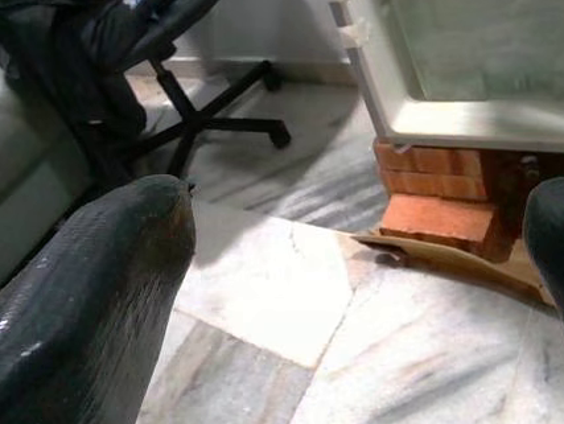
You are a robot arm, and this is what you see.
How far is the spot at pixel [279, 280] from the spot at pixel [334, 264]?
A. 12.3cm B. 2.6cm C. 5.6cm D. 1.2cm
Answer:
A
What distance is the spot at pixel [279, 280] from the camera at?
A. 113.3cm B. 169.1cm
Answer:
A
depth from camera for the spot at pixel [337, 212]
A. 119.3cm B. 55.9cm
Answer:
A
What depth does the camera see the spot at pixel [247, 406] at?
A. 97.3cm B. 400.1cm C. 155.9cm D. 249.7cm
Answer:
A
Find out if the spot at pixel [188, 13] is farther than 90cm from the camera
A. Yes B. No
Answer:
A
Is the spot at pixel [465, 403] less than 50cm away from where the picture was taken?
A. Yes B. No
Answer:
B
